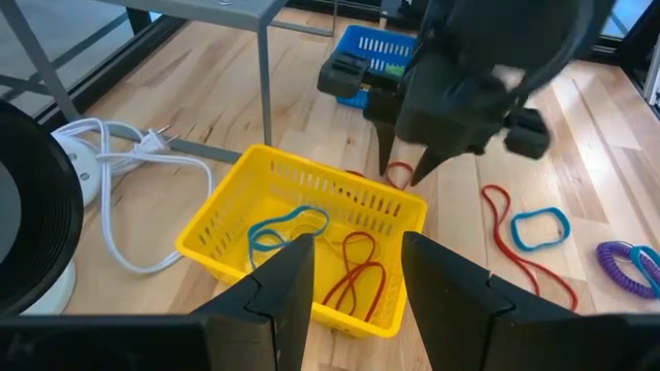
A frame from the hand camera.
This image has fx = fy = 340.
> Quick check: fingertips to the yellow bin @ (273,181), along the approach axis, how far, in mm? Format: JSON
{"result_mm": 187}
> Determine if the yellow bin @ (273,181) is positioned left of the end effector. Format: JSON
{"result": true}
